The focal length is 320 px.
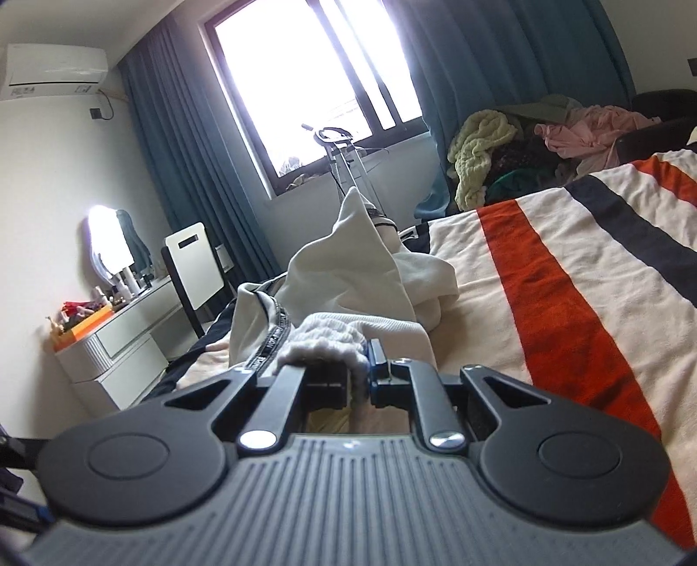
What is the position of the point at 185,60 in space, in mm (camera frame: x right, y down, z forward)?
(-1186, -1472, 1681)

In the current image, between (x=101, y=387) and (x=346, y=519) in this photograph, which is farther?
(x=101, y=387)

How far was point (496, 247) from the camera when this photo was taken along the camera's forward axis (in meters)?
0.521

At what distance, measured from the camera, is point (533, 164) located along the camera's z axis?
3.841 ft

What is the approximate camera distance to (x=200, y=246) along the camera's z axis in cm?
150.9

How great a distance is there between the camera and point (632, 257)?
319 mm

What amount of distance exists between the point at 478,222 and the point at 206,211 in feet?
6.182

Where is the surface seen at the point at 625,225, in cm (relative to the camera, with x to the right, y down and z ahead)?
(43.5, -7.5, 38.9)

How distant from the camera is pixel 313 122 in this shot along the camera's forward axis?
1.905m

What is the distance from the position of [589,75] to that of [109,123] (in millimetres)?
3162

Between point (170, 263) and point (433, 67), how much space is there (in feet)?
5.324

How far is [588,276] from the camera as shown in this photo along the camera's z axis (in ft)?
1.093

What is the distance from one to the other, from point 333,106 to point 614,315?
197.0 cm

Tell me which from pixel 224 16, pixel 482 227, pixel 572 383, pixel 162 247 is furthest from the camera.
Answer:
pixel 224 16

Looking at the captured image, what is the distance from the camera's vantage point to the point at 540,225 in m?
0.517

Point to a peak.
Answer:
(353, 243)

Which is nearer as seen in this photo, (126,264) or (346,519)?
(346,519)

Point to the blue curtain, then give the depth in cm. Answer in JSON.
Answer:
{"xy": [501, 56], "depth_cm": 134.7}

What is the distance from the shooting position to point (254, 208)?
2032 mm
